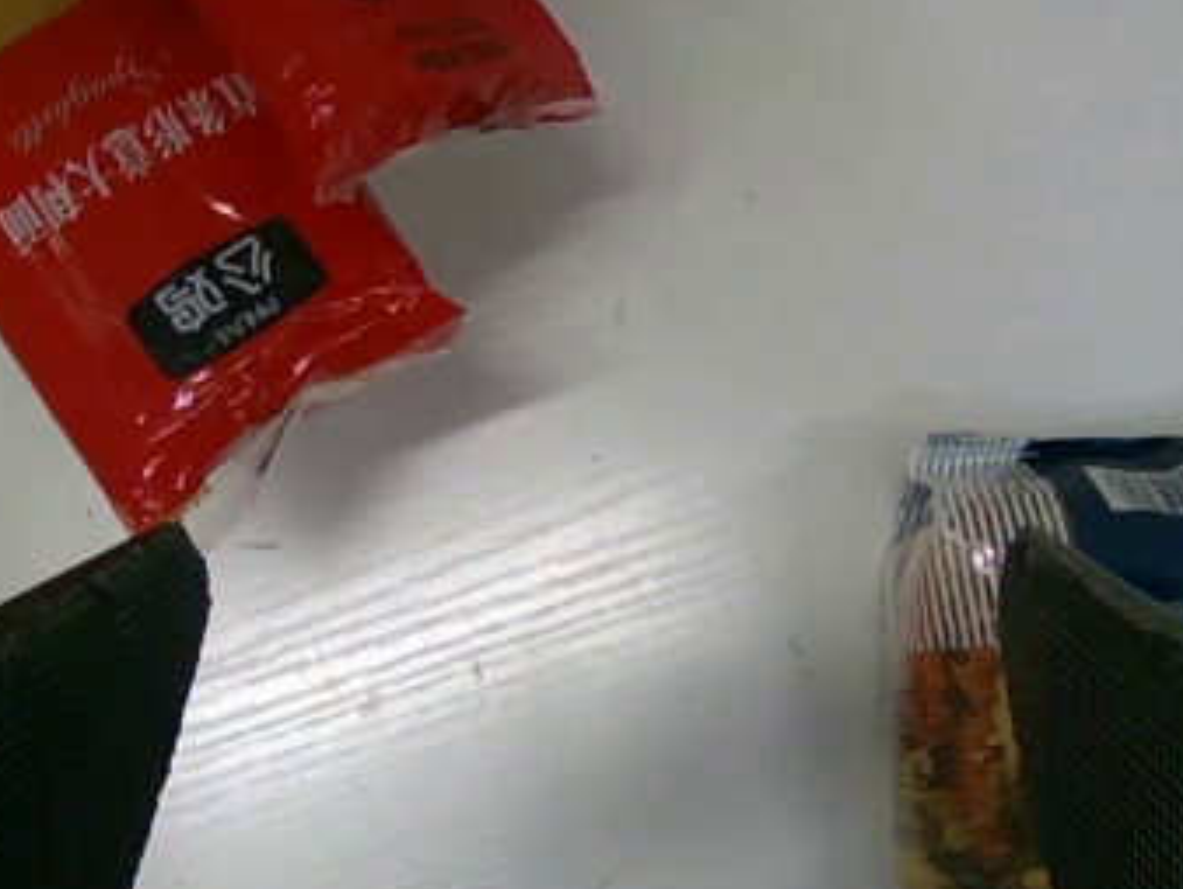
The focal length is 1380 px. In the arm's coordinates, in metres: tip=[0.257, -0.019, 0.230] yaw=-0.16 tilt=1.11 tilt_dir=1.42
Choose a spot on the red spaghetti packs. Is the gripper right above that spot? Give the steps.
Red spaghetti packs: at (197, 68)
Going straight down, the gripper lands at: (631, 643)
Gap right in the picture ≈ -0.094 m
Gap up in the picture ≈ 0.118 m
Picture right, in the arm's axes = (cos(yaw), sin(yaw)) = (cos(-0.16), sin(-0.16)) = (0.987, -0.159)
Picture up, in the arm's axes = (-sin(yaw), cos(yaw)) = (0.159, 0.987)
Move = gap right × picture right + gap up × picture up = -0.094 × (0.987, -0.159) + 0.118 × (0.159, 0.987) = (-0.074, 0.131) m
Target = tip + move = (0.257, -0.019) + (-0.074, 0.131) = (0.183, 0.112) m
Distance to move = √((-0.074)² + 0.131²) = 0.150 m
Lined up (within 0.02 m)? 0.150 ≥ 0.02, so no
